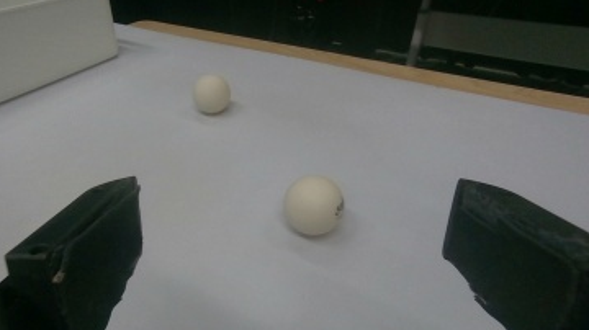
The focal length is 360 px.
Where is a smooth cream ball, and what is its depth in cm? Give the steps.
Position in the image: (313, 203)
Edges: (314, 177), (314, 236)
Span in the image = 236 − 177 = 59 px
True span ≈ 3.8 cm
Distance from the camera = focal length × true span / span in the image = 360 × 3.8 / 59 = 23.2 cm
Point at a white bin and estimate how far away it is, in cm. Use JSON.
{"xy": [0, 41], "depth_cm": 38.4}
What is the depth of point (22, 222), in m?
0.26
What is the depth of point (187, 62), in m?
0.50
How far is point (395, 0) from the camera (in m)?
1.77
